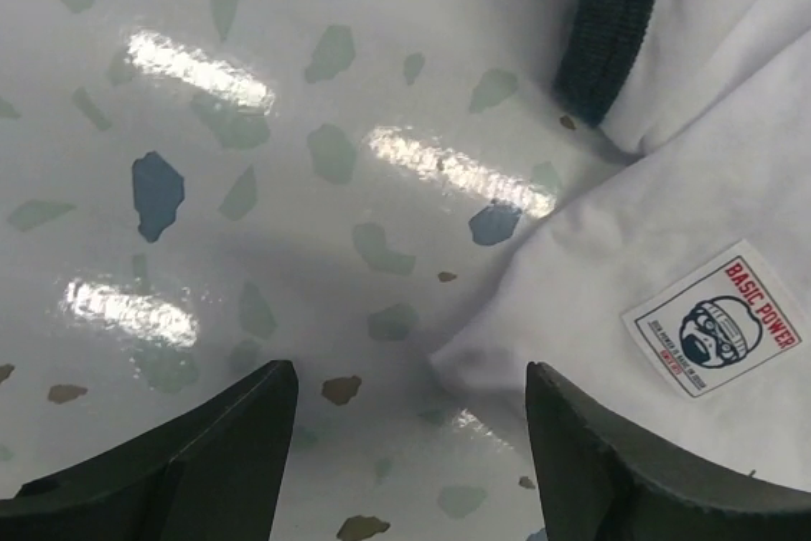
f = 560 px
How far left/right must the TCP travel to sit in line with the cloth at pixel <754, 99>? The off-center distance of the cloth at pixel <754, 99> from the gripper centerline is 93 millimeters right.
What's the approach distance from the fingertips to the cloth at pixel <754, 99>? The axial distance from the jaws to the cloth at pixel <754, 99> is 55 millimeters.
